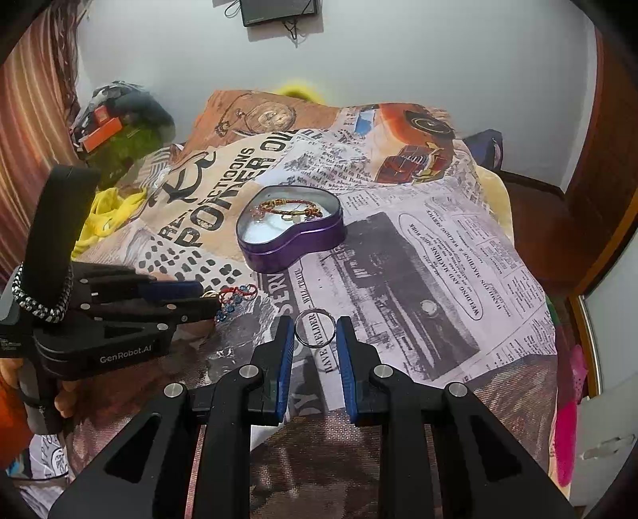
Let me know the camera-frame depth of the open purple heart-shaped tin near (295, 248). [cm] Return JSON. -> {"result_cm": 21.6}
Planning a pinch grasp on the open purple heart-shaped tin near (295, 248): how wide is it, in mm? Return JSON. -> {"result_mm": 101}
